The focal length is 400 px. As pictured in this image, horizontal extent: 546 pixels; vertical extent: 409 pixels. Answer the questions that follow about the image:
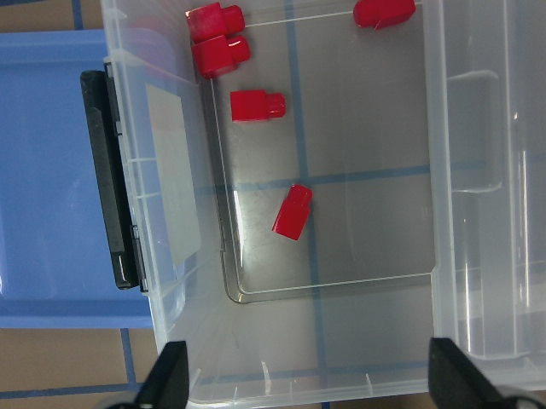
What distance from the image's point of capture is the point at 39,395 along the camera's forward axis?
0.502 m

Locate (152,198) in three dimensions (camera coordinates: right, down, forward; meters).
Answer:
(-0.095, -0.006, 0.305)

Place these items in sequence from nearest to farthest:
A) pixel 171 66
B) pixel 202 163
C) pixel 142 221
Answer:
1. pixel 142 221
2. pixel 171 66
3. pixel 202 163

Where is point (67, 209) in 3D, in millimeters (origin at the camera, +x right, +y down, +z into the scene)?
(-247, 4, 471)

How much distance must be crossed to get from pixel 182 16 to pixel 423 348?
1.538 ft

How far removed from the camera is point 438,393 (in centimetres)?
13.6

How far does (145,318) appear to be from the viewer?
460 millimetres

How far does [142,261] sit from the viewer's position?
309mm

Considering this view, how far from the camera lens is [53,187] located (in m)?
0.468

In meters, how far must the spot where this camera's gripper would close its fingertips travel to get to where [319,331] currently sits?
0.335

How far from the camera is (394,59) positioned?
44.0 centimetres

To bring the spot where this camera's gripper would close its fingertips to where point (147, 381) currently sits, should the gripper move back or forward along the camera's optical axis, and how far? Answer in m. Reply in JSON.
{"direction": "back", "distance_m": 0.043}

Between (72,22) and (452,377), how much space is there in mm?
505

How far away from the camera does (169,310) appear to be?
31.5 centimetres

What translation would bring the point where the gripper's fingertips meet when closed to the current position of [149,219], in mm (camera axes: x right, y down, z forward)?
(-107, -47, 139)

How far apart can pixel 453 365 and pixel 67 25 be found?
50.6 centimetres

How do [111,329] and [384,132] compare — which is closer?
[384,132]

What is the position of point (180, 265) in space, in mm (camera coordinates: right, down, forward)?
(-82, 51, 343)

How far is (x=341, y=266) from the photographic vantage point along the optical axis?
1.541 feet

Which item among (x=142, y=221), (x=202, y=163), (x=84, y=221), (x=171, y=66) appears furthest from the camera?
(x=84, y=221)

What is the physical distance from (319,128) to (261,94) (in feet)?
0.264

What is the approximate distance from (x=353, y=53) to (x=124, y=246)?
0.315 m

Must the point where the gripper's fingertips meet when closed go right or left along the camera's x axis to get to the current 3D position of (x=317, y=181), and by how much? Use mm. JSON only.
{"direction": "right", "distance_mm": 37}

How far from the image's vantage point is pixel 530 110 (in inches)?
17.40

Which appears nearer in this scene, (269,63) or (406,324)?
(269,63)

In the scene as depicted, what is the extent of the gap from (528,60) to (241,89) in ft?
1.048

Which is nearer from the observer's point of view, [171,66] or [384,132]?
[171,66]
